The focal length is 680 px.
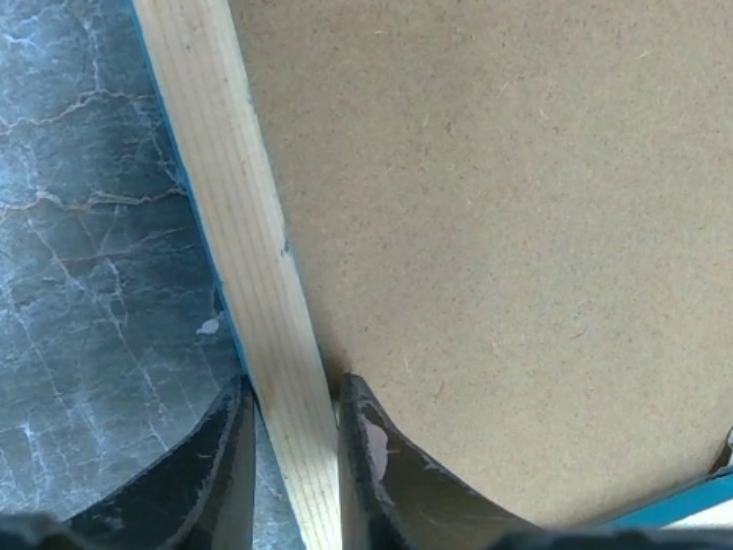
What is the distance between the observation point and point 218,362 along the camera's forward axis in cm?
14.8

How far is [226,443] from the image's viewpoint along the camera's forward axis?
0.338 feet

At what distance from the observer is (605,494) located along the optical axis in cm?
19.3

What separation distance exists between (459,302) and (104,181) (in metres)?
0.081

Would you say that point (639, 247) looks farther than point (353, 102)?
Yes

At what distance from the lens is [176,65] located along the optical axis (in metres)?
0.117

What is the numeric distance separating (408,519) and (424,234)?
8.2cm

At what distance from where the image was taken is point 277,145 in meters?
0.132

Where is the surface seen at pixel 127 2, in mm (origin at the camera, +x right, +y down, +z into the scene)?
(-42, -48, 119)

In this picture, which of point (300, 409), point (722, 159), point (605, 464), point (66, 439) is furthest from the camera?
point (605, 464)

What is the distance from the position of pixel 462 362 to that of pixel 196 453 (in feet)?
0.265

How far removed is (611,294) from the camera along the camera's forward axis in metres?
0.171

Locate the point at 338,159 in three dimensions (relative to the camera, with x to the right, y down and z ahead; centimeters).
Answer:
(-0.6, -2.3, 13.7)

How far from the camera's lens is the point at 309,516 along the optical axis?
0.075 meters

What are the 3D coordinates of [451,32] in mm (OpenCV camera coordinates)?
(16, -47, 136)

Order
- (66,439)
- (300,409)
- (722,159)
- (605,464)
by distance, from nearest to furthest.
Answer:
(300,409)
(66,439)
(722,159)
(605,464)

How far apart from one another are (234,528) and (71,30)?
0.093 m

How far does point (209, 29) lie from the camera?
117 mm

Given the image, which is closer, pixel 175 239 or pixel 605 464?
pixel 175 239

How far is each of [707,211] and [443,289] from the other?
70 mm

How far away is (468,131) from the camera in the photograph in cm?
14.4

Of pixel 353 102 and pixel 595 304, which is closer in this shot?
pixel 353 102
